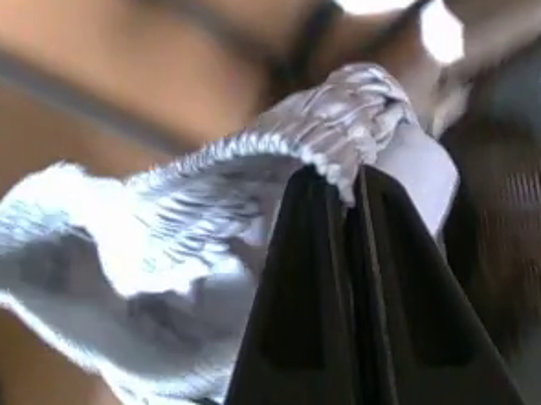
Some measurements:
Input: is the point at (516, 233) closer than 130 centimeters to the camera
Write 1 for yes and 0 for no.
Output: 1
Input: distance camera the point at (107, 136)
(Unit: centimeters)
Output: about 67.4 centimeters
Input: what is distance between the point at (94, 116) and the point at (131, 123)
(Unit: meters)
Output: about 0.040 meters
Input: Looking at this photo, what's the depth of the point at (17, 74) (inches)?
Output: about 25.4 inches
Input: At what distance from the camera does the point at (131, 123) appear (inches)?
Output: about 26.6 inches
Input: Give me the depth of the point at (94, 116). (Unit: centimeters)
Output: about 66.7 centimeters
